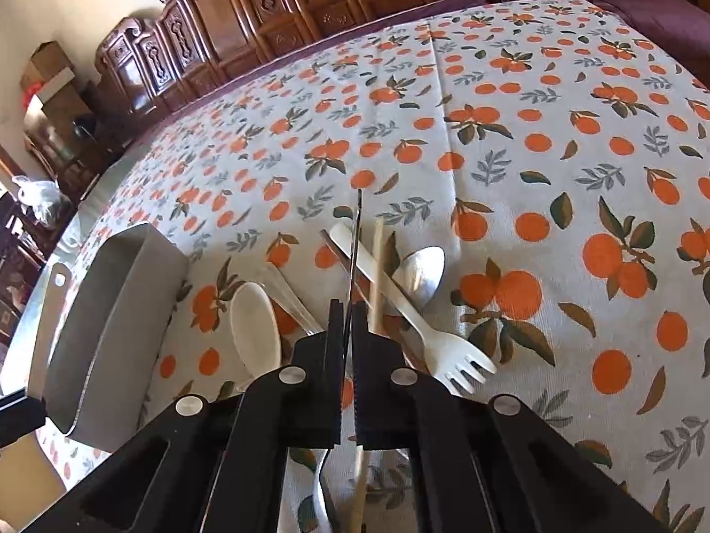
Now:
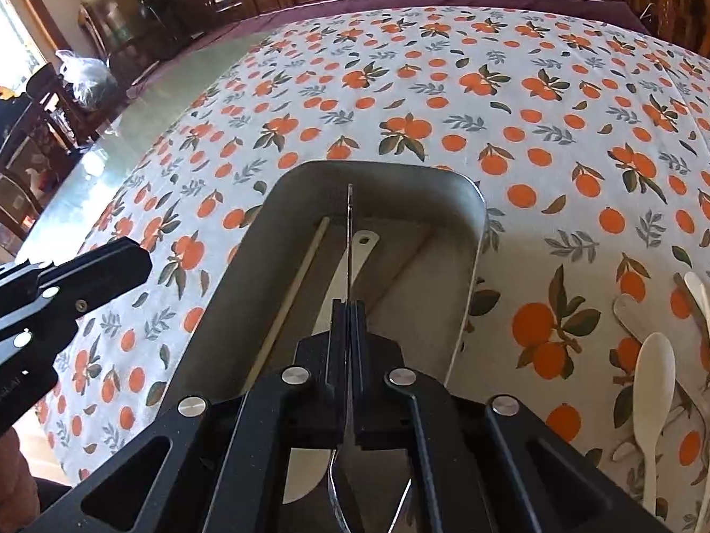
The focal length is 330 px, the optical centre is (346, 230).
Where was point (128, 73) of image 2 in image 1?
[76, 189]
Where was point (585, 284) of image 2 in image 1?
[241, 263]
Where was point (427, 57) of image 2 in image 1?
[223, 133]
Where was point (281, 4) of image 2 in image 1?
[186, 99]
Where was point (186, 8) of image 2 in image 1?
[114, 120]
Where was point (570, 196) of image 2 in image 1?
[255, 204]
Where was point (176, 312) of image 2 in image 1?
hidden
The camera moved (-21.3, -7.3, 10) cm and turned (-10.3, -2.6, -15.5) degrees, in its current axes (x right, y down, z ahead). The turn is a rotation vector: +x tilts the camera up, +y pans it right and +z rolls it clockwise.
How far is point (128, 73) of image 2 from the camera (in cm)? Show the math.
Same point in image 1: (76, 189)
Lens distortion: too large to triangulate
Estimated depth ≈ 125.8 cm
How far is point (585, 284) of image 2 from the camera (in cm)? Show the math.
Same point in image 1: (241, 263)
Lens distortion: too large to triangulate
Estimated depth ≈ 15.7 cm
